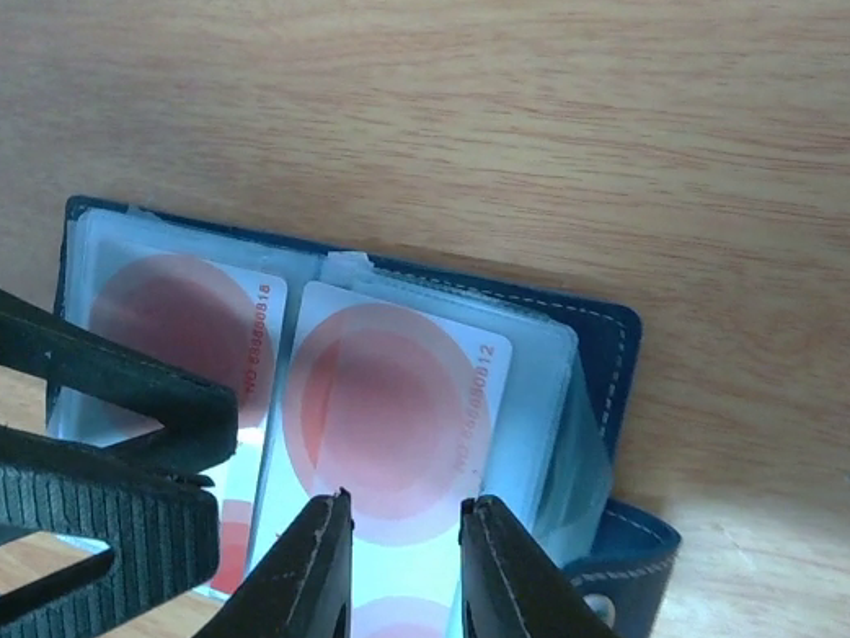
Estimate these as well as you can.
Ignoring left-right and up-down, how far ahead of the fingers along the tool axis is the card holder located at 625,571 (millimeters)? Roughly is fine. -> Still 10 mm.
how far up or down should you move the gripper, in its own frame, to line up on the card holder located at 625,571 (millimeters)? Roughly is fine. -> Looks like 21 mm down.
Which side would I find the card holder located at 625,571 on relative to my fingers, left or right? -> Right, I think.
